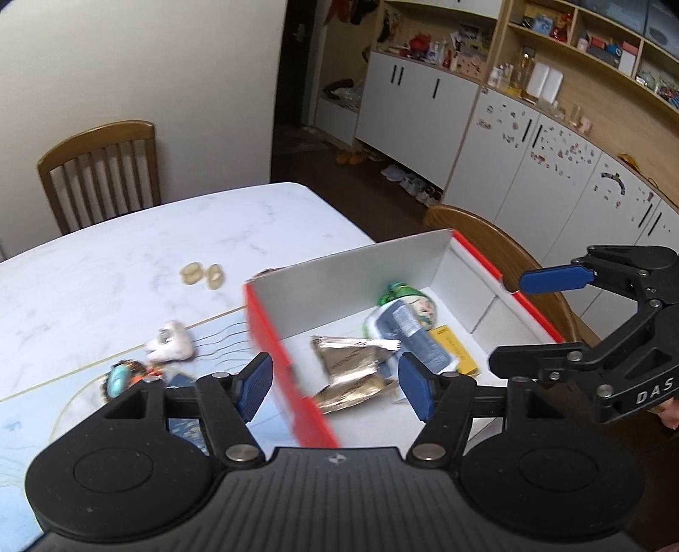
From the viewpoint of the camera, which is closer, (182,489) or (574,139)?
(182,489)

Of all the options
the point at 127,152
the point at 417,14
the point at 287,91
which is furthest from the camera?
the point at 287,91

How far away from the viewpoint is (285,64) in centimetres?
244.2

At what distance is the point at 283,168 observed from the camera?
2.340 m

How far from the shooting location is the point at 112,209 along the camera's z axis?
963 millimetres

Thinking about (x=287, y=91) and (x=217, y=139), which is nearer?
(x=217, y=139)

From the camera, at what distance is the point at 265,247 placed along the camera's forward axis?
485 mm

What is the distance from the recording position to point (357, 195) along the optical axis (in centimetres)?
220.1

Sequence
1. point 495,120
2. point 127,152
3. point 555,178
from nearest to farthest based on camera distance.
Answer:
1. point 127,152
2. point 555,178
3. point 495,120

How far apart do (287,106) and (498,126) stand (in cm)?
206.4

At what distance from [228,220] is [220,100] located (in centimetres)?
83.0

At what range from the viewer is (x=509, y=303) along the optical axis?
0.345 meters

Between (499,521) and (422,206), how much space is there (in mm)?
2368

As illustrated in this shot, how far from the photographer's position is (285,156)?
2522 millimetres

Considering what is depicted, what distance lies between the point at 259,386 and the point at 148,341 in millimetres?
268

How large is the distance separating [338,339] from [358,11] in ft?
10.265

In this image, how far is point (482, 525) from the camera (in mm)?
35

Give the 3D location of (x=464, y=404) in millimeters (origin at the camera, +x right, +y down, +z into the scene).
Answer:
(37, 36, 83)

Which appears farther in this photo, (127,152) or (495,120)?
(495,120)

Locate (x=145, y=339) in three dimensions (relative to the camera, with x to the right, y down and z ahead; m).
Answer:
(-0.232, 0.070, 0.333)

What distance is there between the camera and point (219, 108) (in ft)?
3.447

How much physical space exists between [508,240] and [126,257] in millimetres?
691

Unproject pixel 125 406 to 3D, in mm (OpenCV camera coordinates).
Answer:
(-62, 36, 73)
